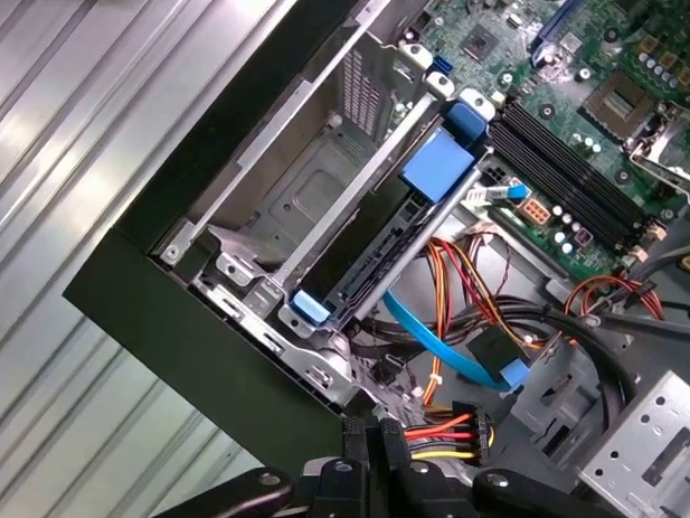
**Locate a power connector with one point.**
(x=475, y=434)

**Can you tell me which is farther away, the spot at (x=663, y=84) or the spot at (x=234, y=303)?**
The spot at (x=663, y=84)

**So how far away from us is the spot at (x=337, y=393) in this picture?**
~0.181 m

